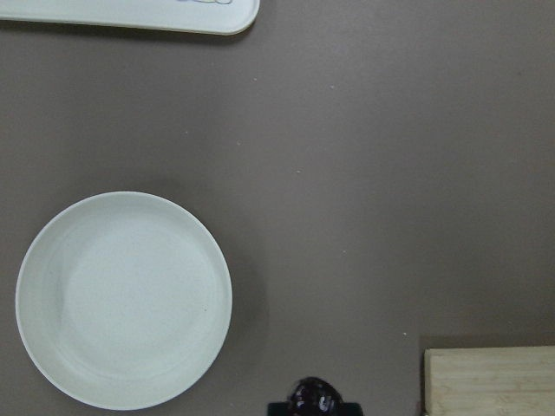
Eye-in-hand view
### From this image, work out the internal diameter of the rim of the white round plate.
19.0 cm

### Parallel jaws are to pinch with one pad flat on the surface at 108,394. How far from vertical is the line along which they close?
52°

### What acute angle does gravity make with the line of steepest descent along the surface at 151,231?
87°

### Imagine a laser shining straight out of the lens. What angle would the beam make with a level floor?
87°

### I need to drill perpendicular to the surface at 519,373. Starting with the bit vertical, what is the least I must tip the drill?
1°

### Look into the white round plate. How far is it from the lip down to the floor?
2.5 cm

